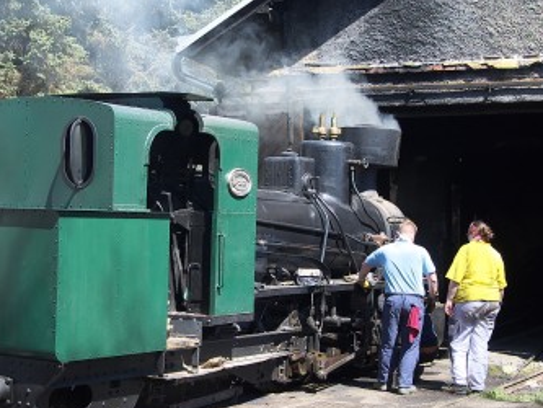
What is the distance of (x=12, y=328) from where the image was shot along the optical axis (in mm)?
6645

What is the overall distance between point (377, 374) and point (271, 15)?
17.7 feet

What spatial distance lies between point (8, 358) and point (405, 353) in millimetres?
4224

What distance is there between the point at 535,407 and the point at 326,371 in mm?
1886

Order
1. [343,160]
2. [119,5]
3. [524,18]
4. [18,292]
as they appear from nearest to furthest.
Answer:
1. [18,292]
2. [343,160]
3. [524,18]
4. [119,5]

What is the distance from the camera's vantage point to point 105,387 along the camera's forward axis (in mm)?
7143

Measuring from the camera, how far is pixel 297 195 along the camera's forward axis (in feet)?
32.4

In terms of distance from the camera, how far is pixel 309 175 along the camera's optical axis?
10.1 m

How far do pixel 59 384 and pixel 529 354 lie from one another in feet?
25.2

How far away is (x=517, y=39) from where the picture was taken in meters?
12.7

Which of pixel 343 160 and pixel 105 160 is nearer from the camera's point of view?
pixel 105 160

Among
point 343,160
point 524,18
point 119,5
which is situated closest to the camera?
point 343,160

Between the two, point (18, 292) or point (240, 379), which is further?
point (240, 379)

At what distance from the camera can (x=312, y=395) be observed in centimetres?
963

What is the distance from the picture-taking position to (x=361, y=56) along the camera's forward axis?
13.5 m

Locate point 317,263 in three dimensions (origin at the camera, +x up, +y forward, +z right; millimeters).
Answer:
(-555, 9832, 426)

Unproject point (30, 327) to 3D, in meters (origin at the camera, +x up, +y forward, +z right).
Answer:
(-0.78, 6.57, -1.52)

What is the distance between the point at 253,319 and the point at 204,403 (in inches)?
31.2

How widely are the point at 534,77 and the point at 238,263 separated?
214 inches

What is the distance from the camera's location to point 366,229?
1072 centimetres

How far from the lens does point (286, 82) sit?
12.9 m

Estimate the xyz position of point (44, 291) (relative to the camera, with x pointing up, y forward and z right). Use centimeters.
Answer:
(-55, 651, -142)

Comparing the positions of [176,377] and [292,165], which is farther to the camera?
[292,165]
